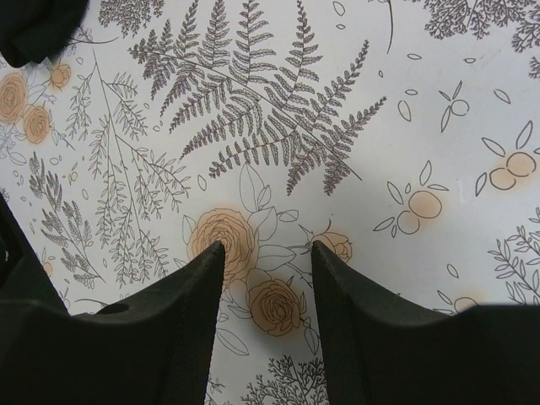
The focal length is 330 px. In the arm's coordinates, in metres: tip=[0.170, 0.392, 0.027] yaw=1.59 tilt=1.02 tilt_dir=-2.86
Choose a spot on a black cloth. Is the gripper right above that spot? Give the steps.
Black cloth: pixel (36, 27)
Where the gripper would land: (277, 248)
Offset right in the picture: about -0.164 m
Offset up in the picture: about 0.142 m
Picture right, in the arm's axes = (cos(yaw), sin(yaw)) = (cos(1.59), sin(1.59)) = (-0.019, 1.000)
Picture up, in the arm's axes = (-sin(yaw), cos(yaw)) = (-1.000, -0.019)
Move = offset right * picture right + offset up * picture up = -0.164 * (-0.019, 1.000) + 0.142 * (-1.000, -0.019) = (-0.139, -0.167) m
Target = tip + move = (0.170, 0.392) + (-0.139, -0.167) = (0.031, 0.225) m
Distance to move = sqrt((-0.139)^2 + (-0.167)^2) = 0.217 m
Lined up (within 0.02 m)? 0.217 >= 0.02, so no
